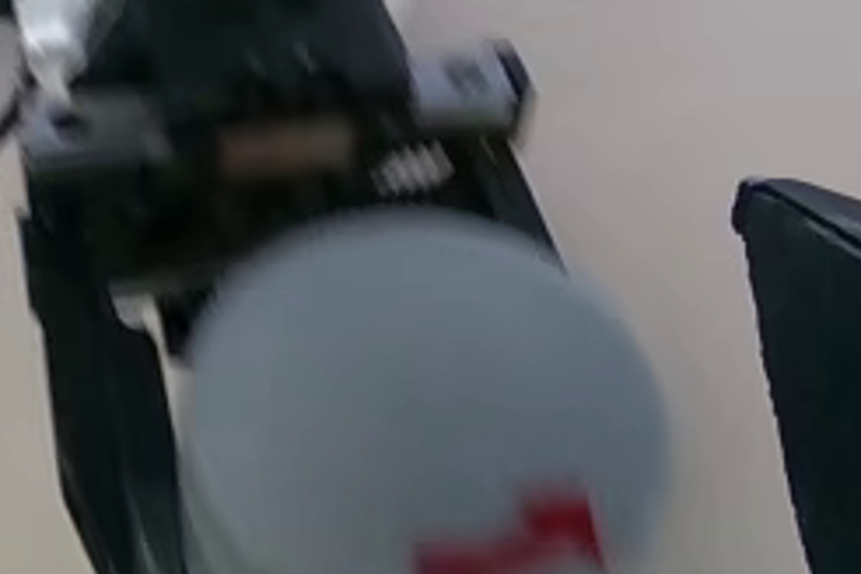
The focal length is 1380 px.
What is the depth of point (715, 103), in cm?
40.7
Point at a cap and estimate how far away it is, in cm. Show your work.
Location: (425, 414)
Opposite edges: (185, 474), (665, 417)
Size in pixels = sqrt((665 - 185)^2 + (474 - 417)^2) = 483 px
Real size ≈ 4.8 cm
Depth = focal length * real size / size in pixels = 1380 * 4.8 / 483 = 13.7 cm
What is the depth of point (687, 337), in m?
0.345
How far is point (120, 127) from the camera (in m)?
0.205
